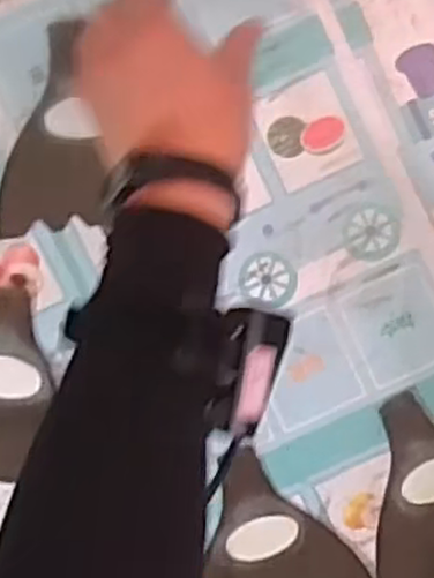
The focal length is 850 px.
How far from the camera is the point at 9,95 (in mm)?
572

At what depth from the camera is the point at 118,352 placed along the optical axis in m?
0.39

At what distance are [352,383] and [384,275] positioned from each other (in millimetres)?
78

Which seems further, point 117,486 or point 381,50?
point 381,50

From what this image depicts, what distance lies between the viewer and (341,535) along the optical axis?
59.4cm

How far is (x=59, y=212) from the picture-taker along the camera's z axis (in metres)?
0.58

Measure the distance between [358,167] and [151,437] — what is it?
26.6 cm

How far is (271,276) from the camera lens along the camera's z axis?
1.905ft

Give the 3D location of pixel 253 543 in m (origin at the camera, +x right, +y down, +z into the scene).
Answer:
(0.026, 0.174, 0.598)

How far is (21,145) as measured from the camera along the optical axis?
57.6 centimetres

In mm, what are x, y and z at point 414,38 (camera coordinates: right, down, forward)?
(133, -169, 557)

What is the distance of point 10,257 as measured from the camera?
59.4cm

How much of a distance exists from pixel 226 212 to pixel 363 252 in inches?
6.78

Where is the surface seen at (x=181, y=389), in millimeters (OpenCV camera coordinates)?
(-15, 44, 388)

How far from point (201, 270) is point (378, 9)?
0.872 ft

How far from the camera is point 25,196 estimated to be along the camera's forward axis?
0.58 meters

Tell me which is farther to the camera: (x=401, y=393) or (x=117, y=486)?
(x=401, y=393)

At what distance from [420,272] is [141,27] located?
250 mm

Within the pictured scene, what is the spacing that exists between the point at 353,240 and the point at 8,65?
254 millimetres

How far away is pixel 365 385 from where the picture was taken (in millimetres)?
582
